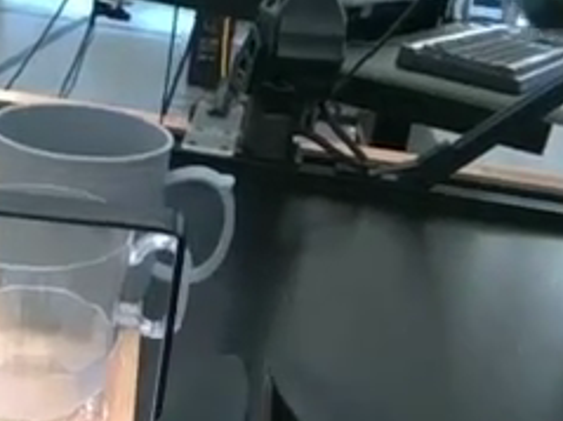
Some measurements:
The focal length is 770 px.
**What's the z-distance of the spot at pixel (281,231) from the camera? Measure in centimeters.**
It's about 62.0 cm away.

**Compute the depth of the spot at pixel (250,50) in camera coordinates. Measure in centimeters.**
The spot at pixel (250,50) sits about 72.8 cm away.

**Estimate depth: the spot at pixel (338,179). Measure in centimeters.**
Somewhere near 73.8 cm.

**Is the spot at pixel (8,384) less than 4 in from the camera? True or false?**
False

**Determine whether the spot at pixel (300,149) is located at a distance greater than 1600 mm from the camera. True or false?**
False

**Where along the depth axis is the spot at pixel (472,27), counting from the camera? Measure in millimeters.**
The camera is 1298 mm from the spot at pixel (472,27).

